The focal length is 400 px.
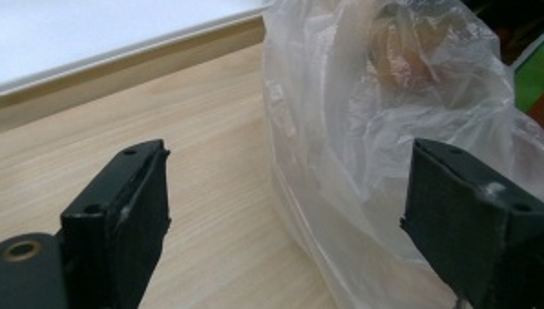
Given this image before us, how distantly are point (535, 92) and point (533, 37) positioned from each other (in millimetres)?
23

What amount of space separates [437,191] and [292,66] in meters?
0.098

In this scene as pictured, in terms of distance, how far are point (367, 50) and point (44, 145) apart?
0.591 ft

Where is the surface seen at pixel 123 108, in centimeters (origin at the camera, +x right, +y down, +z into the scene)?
(-9.4, -2.9, 24.5)

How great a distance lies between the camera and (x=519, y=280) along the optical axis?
69mm

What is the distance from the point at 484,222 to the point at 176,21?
0.292m

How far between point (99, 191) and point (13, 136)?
181 millimetres

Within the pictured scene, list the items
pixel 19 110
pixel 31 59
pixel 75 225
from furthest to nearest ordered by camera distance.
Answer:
pixel 31 59 → pixel 19 110 → pixel 75 225

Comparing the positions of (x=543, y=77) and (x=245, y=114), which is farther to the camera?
(x=245, y=114)

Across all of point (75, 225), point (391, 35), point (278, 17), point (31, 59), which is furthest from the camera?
point (31, 59)

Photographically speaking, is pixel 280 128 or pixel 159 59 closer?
pixel 280 128

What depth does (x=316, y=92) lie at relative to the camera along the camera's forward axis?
15.6cm

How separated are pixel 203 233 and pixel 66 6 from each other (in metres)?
0.221

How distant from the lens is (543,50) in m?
0.168

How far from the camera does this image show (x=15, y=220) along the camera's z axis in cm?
18.8

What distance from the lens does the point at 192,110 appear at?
0.256m

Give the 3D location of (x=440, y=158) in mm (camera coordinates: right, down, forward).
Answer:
(36, 1, 85)

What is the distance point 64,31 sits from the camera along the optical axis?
0.916 ft

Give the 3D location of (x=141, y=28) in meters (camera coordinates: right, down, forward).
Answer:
(-0.101, -0.097, 0.298)

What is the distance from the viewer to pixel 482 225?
71 mm

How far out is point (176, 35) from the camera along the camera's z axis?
26.2 cm

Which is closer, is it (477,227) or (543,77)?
(477,227)

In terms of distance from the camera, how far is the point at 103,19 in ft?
0.973
